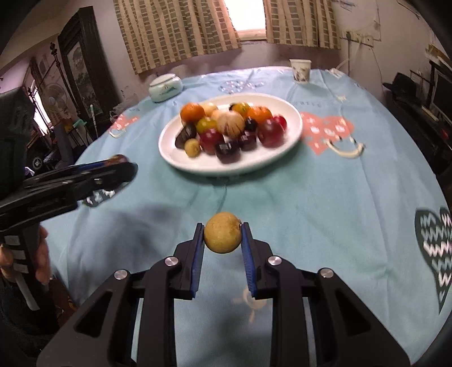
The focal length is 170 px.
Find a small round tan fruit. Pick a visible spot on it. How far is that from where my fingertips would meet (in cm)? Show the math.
Where the fingertips would meet: pixel (225, 232), depth ≈ 12.9 cm
Small round tan fruit: pixel (222, 236), depth ≈ 10.7 cm
Ahead = object depth - fingertip depth = 10.7 - 12.9 = -2.2 cm
Right of the fingertips ≈ -0.2 cm
Down from the fingertips ≈ -0.4 cm
Total distance = sqrt(ahead^2 + right^2 + down^2) = sqrt((-2.2)^2 + (-0.2)^2 + (-0.4)^2) = 2.2 cm
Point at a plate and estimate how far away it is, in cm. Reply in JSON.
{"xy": [169, 150], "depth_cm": 29.3}
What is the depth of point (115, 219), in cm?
23.0
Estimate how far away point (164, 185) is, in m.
0.26
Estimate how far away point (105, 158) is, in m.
0.37
